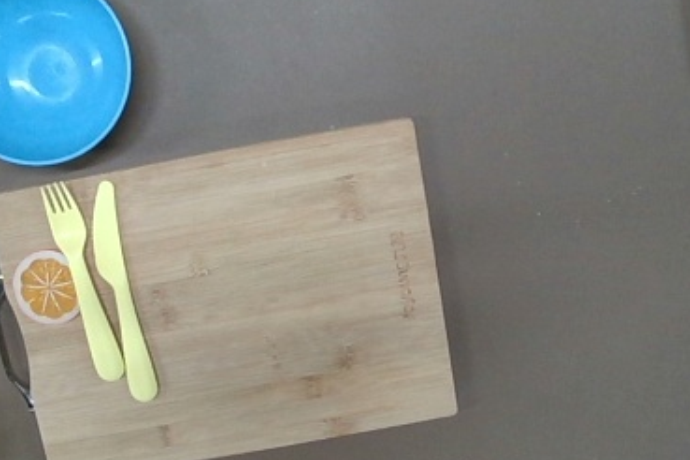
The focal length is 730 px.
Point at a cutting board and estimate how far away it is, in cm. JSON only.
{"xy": [283, 255], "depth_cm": 55.3}
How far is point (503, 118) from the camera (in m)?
0.555
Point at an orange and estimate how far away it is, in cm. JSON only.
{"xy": [45, 292], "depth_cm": 55.4}
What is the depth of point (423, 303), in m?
0.559
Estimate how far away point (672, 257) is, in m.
0.569
